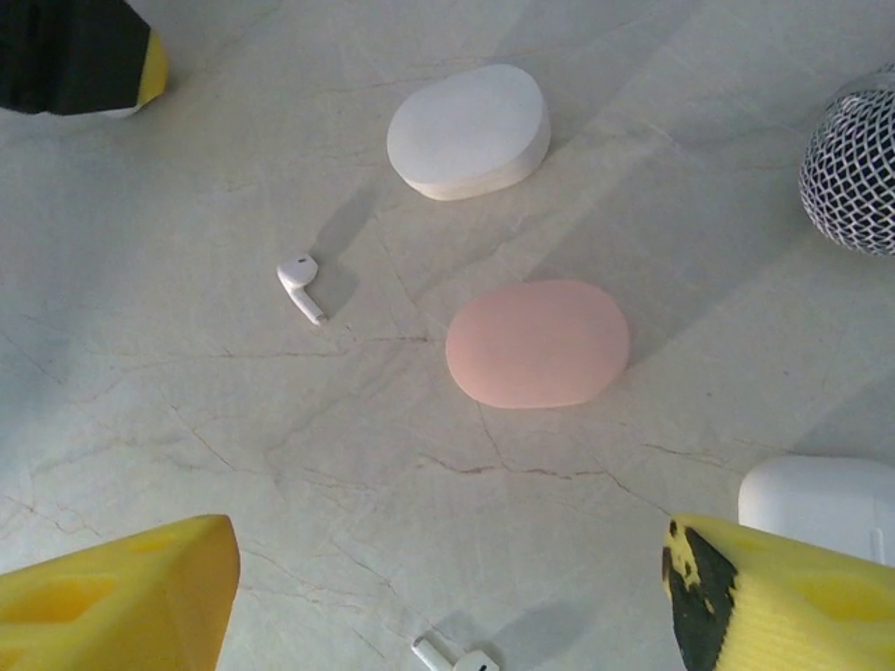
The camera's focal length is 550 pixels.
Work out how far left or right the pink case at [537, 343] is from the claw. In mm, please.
Right 29 mm

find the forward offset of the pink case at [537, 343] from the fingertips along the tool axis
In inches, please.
Approximately 3.5 in

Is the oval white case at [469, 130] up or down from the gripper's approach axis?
Up

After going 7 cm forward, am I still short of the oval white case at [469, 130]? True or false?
True

